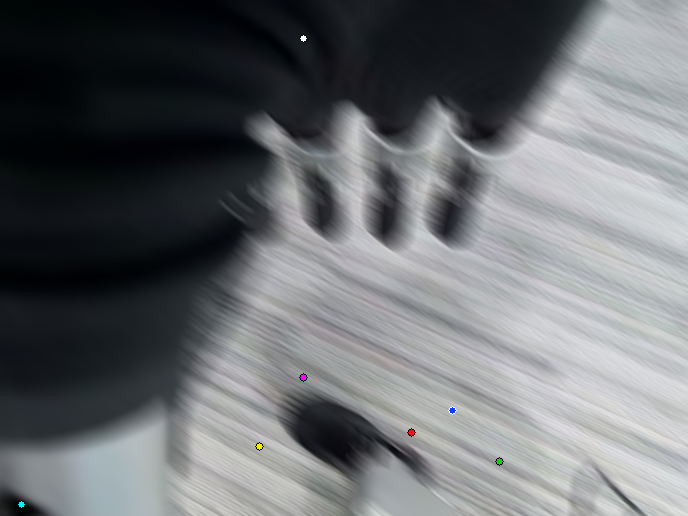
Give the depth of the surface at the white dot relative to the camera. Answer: 65 millimeters
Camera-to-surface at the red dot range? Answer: 537 millimeters
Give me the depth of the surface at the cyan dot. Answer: 68 millimeters
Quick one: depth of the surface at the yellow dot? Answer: 546 millimeters
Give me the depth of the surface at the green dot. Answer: 520 millimeters
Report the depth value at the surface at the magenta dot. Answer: 570 millimeters
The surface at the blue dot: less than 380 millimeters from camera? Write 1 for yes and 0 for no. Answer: 0
